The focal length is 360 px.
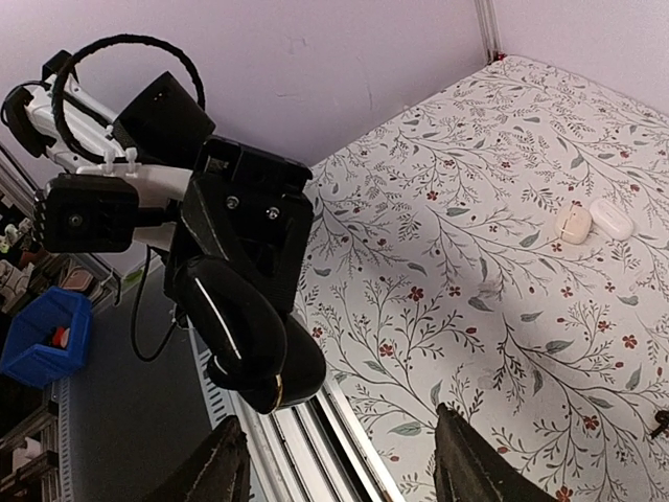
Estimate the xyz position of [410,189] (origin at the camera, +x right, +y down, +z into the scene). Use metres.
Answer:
(0.112, -0.089, 0.525)

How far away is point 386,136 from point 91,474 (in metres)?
0.786

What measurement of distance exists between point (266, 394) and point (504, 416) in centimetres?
28.9

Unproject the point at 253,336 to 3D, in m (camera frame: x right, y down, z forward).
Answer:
(-0.022, 0.023, 0.090)

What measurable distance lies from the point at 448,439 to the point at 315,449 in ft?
1.001

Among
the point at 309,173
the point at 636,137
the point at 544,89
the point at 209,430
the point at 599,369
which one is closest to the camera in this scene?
the point at 309,173

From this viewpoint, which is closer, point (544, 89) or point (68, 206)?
point (68, 206)

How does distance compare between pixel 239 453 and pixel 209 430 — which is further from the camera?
pixel 209 430

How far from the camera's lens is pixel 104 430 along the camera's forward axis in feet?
1.451

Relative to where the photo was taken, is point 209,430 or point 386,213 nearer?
point 209,430

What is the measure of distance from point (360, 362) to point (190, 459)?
1.091 feet

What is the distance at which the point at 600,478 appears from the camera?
0.212m

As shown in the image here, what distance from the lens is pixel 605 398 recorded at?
10.00 inches

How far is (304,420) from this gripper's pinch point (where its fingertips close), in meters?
0.305

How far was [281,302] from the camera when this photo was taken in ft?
0.462

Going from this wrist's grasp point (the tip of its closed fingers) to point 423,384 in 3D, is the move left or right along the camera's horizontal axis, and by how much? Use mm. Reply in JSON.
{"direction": "right", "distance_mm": 90}

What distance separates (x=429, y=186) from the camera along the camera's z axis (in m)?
0.517

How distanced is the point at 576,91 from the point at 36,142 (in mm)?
880

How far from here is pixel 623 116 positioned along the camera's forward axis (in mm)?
452

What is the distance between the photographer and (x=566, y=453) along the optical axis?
24.2cm

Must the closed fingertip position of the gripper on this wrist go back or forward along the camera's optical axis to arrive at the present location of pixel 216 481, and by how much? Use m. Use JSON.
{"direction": "back", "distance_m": 0.025}

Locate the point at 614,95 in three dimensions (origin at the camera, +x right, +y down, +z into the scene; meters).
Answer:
(0.530, -0.291, 0.490)

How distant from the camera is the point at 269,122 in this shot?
2.130ft

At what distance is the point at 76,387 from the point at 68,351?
7.6 centimetres

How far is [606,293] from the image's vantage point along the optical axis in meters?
0.315

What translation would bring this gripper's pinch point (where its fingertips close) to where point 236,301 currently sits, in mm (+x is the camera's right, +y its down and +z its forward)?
(-28, -38, 1)

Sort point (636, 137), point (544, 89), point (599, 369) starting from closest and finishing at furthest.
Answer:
point (599, 369) → point (636, 137) → point (544, 89)
